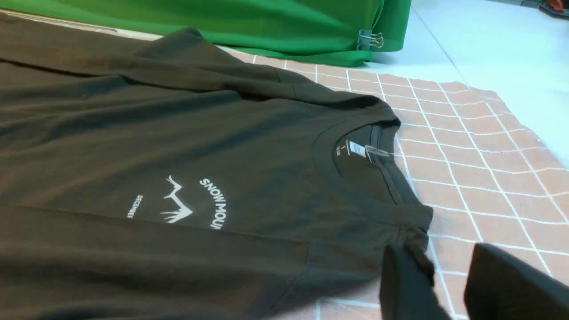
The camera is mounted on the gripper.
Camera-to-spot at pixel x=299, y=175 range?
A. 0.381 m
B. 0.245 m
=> A
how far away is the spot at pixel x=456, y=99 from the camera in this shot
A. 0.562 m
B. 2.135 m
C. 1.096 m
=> A
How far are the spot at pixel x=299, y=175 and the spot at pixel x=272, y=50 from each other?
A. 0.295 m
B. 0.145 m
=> A
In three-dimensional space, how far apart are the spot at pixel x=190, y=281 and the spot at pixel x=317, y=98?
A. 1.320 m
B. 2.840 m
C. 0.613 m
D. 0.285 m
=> D
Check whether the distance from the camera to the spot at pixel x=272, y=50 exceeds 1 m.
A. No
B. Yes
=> A
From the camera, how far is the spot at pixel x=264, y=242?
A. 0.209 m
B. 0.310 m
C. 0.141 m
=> B
